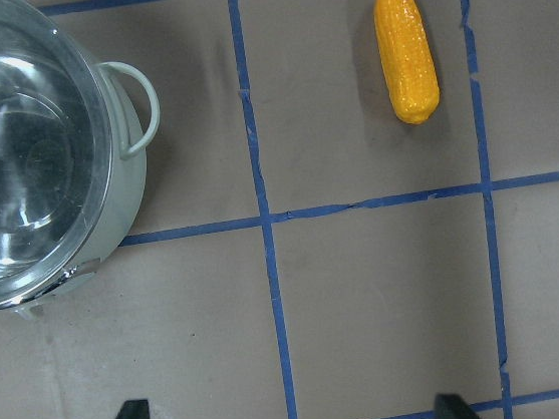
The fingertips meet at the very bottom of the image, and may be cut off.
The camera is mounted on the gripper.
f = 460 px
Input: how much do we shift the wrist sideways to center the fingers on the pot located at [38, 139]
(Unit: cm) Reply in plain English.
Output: Lining my fingers up with the pot located at [38, 139] takes a sideways move of 21.1 centimetres left.
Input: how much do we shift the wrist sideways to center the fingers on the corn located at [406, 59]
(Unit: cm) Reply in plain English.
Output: Lining my fingers up with the corn located at [406, 59] takes a sideways move of 13.2 centimetres right.
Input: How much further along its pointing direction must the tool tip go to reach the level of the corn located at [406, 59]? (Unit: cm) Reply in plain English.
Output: Moving straight along its axis, the tool tip reaches the level of the corn located at [406, 59] after 29.8 centimetres.
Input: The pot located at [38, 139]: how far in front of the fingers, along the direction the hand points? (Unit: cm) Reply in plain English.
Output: The gripper's remaining advance to be level with the pot located at [38, 139] is 28.0 centimetres.
